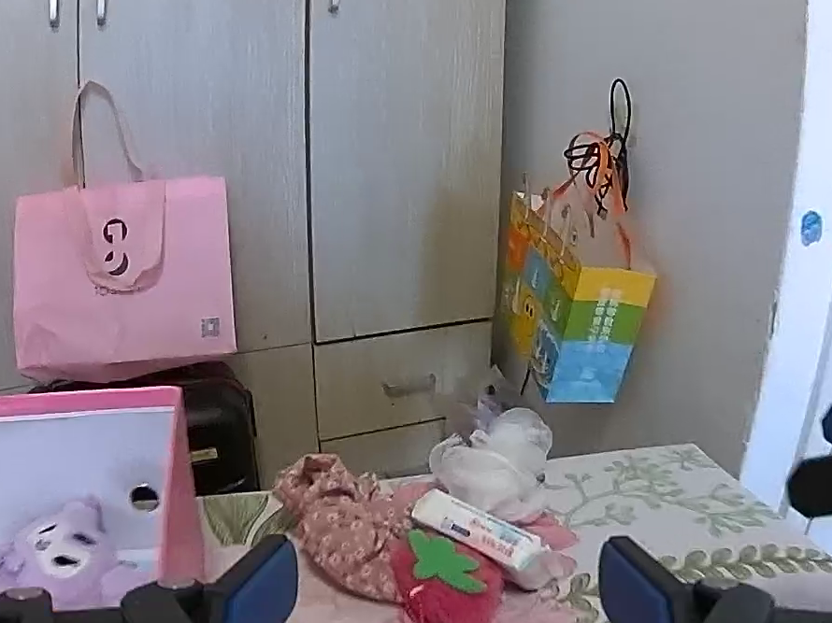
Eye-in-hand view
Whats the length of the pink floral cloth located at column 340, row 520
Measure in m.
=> 0.10m
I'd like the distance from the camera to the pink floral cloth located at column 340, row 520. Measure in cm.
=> 39cm
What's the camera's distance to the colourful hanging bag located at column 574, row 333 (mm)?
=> 865mm
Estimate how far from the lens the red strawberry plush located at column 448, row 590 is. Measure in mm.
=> 360mm
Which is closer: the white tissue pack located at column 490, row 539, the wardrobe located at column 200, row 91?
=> the white tissue pack
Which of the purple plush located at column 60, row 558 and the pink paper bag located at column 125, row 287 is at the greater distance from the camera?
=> the pink paper bag
